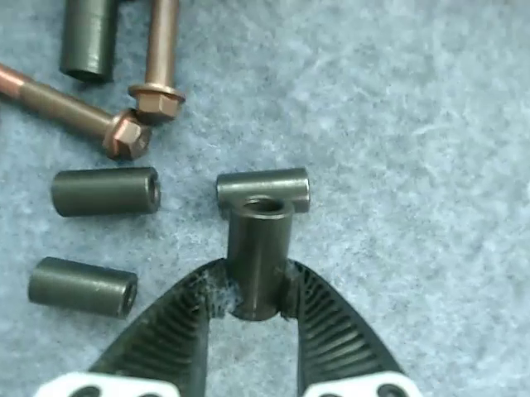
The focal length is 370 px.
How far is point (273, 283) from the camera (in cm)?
11.1
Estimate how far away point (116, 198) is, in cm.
13.4
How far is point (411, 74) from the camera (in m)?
0.152
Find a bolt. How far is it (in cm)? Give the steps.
Pixel: (159, 101)
Endpoints: (151, 16), (158, 123)
Apparent span = √((158 − 151)² + (123 − 16)²) = 107 px
Actual span ≈ 3.9 cm
Distance = focal length × actual span ÷ apparent span = 370 × 3.9 ÷ 107 = 13.5 cm
